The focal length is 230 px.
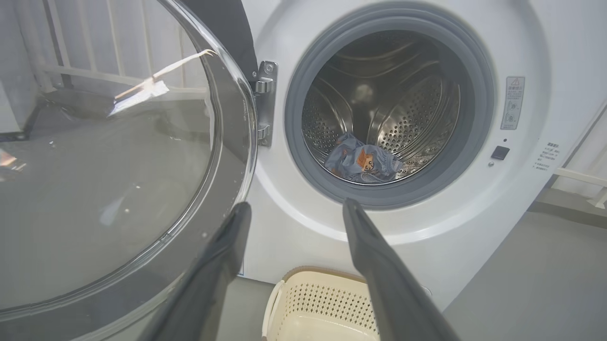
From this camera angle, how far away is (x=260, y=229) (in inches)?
19.78

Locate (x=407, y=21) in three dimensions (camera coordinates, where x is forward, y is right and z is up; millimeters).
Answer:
(299, 137, 190)

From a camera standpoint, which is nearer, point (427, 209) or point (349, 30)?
point (349, 30)

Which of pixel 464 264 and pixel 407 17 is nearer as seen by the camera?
pixel 407 17

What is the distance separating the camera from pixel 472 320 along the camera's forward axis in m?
0.578

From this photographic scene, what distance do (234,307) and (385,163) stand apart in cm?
47.6

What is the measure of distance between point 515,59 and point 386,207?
30.1 centimetres

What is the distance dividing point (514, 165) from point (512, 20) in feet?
0.725

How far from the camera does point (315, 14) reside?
1.014 ft

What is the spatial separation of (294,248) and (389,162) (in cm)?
27.8

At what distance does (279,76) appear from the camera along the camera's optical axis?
354mm

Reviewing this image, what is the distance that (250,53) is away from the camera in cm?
28.3

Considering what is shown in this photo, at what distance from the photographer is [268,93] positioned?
0.356 meters

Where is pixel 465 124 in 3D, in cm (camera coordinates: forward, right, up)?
(37.0, 26.2, 6.6)

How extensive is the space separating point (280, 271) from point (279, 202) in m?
0.207

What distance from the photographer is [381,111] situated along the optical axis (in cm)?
66.0

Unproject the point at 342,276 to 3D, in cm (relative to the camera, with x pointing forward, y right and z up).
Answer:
(50.9, 8.7, -24.2)

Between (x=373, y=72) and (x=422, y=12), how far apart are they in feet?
1.063

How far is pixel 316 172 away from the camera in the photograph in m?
0.437

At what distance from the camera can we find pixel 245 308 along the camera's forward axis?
543 millimetres

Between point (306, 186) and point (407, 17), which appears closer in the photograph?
point (407, 17)
